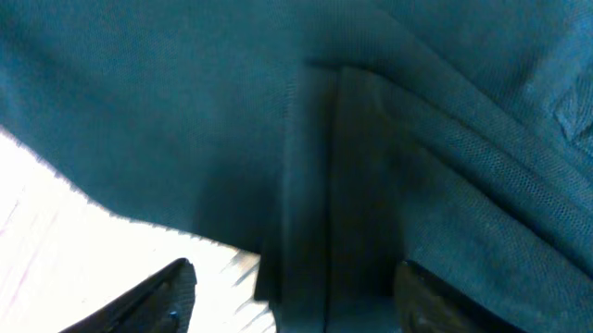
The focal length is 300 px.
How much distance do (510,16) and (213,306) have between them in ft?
0.529

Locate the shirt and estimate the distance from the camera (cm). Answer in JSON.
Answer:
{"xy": [139, 110], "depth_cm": 11.5}

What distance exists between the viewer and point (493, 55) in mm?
93

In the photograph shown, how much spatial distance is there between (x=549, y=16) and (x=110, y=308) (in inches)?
5.56

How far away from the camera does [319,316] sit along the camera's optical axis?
0.358 feet

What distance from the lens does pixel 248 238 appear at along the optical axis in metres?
0.119

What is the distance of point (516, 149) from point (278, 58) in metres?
0.084

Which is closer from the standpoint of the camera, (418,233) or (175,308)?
(175,308)

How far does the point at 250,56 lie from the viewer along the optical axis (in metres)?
0.104

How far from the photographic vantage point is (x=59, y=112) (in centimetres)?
11.7

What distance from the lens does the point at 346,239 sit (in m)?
0.104

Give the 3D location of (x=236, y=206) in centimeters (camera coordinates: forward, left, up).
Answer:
(11.8, 2.2, -1.6)

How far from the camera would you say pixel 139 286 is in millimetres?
72

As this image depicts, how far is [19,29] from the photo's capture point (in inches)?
4.50

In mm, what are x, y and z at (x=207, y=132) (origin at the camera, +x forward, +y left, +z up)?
(113, 33, 12)

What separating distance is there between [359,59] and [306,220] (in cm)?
5.8

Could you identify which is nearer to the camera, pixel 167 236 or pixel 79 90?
pixel 79 90

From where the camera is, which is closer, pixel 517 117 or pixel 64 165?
pixel 517 117
